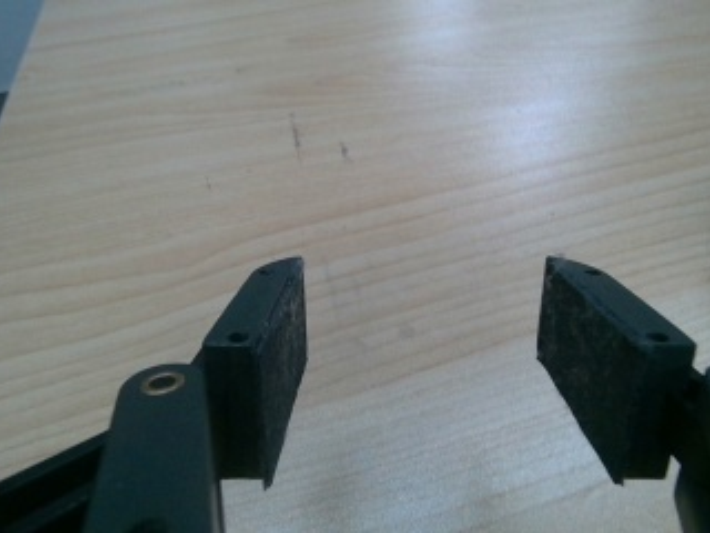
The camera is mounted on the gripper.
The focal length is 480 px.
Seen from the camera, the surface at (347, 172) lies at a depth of 8.6 inches.
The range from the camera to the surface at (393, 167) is 8.6 inches.
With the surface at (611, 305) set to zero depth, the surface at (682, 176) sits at 4.8 inches.
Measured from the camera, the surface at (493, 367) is 6.1 inches away.
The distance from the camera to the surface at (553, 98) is 9.6 inches.
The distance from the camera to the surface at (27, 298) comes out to 7.3 inches.
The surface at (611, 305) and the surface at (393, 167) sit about 5.9 inches from each other.
